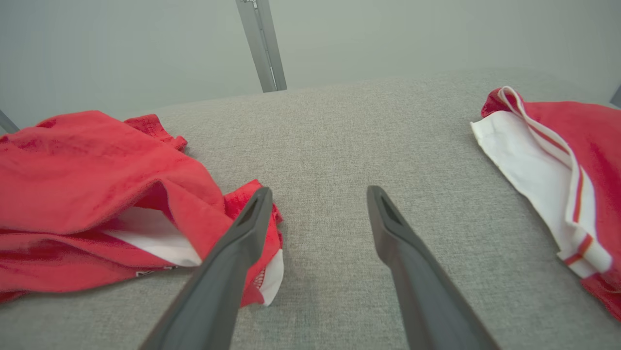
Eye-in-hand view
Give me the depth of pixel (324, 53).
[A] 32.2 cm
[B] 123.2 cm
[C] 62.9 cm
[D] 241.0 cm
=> [C]
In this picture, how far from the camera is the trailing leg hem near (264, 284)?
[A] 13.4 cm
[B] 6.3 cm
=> [A]
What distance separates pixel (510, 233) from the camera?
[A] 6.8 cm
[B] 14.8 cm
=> [B]
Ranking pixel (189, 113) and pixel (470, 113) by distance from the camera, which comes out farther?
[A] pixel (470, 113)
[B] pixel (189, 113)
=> [B]
